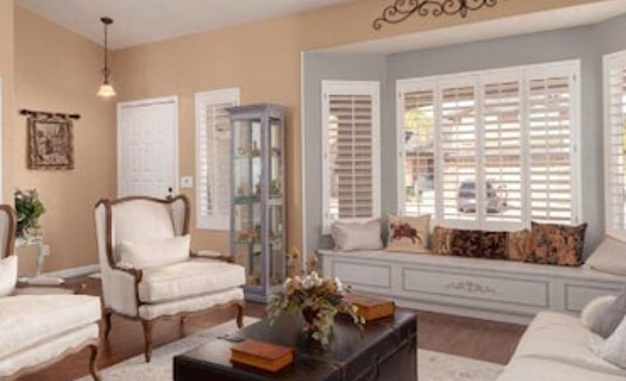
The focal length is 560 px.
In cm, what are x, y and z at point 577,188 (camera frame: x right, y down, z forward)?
(224, -4, 515)

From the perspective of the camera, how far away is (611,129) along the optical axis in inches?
192

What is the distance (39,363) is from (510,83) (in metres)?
4.48

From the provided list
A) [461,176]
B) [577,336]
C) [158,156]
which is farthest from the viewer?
[158,156]

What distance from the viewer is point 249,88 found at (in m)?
6.00

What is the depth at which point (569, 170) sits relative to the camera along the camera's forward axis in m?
5.18

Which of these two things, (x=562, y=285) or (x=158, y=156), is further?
(x=158, y=156)

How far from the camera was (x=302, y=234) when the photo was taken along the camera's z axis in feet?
18.8

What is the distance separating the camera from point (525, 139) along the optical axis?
17.5ft

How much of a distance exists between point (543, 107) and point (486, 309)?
72.7 inches

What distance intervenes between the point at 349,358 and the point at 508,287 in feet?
8.98

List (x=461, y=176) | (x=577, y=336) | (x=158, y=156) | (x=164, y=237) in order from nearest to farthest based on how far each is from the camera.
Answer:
(x=577, y=336)
(x=164, y=237)
(x=461, y=176)
(x=158, y=156)

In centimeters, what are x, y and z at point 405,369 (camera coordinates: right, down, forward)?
(47, 94, 317)

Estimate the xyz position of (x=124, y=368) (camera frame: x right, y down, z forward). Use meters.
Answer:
(-1.27, 1.18, 3.77)

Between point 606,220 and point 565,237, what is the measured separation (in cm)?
37

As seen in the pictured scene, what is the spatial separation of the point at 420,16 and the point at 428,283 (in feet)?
7.81

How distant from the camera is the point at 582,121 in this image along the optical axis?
511 cm

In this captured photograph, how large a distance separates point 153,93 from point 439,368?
4.55m

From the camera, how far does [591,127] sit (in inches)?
200

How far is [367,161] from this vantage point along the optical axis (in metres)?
5.88

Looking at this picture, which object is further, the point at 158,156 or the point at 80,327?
the point at 158,156

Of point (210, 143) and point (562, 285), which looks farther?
point (210, 143)

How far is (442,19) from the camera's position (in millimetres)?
4924
